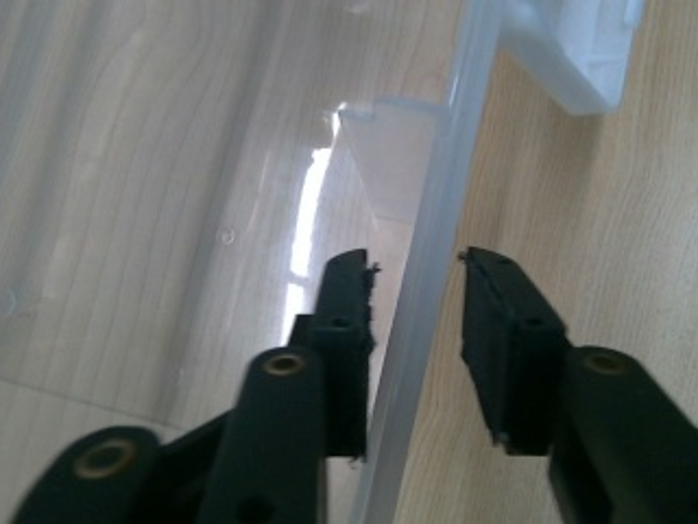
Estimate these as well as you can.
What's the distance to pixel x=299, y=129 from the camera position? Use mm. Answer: 185 millimeters
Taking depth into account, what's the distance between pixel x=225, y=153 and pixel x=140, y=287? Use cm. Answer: 6.1 centimeters
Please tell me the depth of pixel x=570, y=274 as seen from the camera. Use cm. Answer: 17.0 centimeters
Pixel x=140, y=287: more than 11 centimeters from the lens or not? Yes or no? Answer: Yes
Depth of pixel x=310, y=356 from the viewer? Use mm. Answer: 74 millimeters
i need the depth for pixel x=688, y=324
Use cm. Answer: 16.3 centimeters
